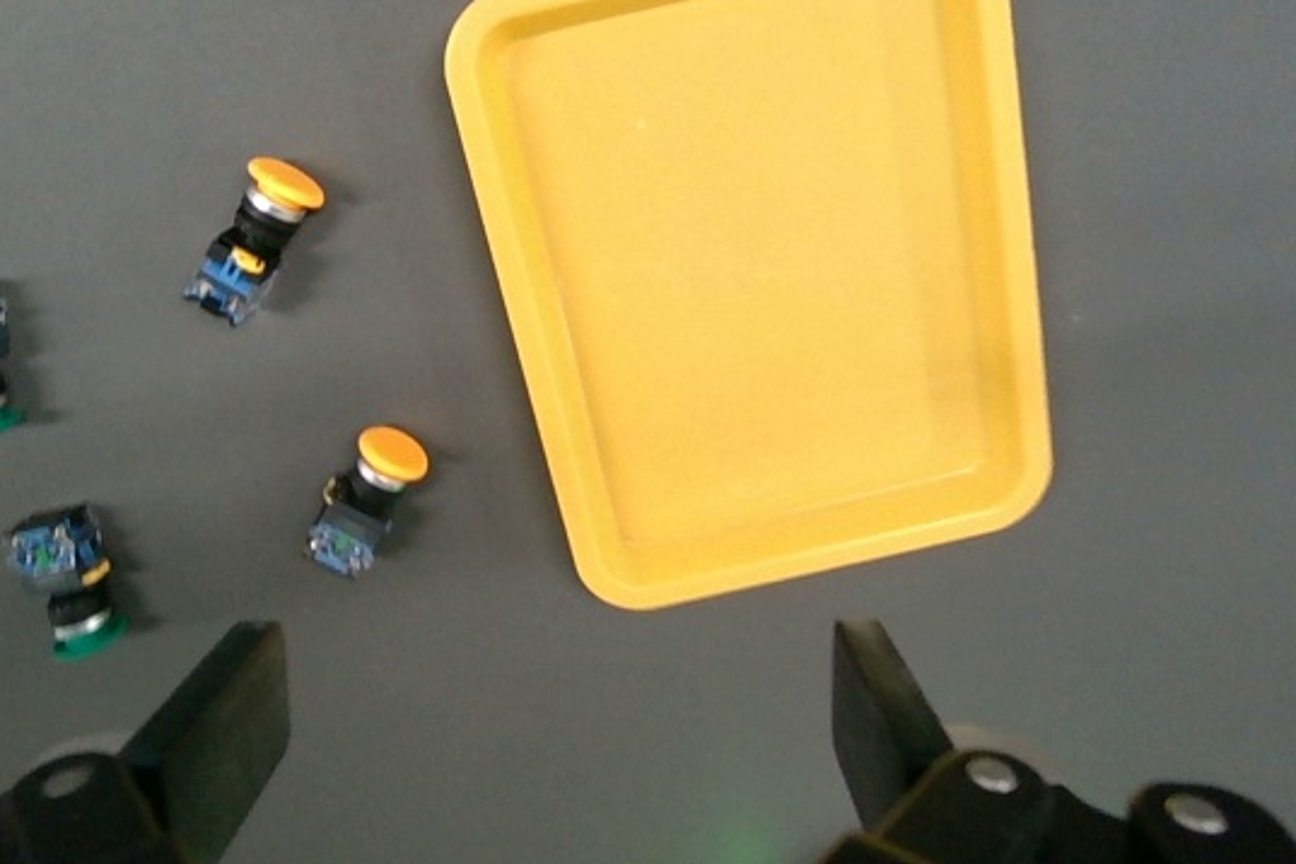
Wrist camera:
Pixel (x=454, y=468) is 0.0 cm above the table.
